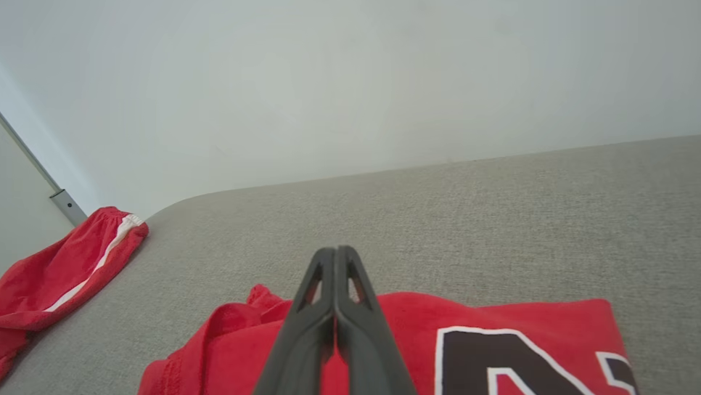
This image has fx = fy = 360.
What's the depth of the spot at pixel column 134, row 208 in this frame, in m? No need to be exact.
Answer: It's roughly 0.95m from the lens.
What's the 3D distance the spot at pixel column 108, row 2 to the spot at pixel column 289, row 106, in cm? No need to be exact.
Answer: About 39cm.
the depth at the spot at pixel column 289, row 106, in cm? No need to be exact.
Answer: Estimated at 60cm.
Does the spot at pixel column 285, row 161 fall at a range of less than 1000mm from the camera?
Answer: Yes
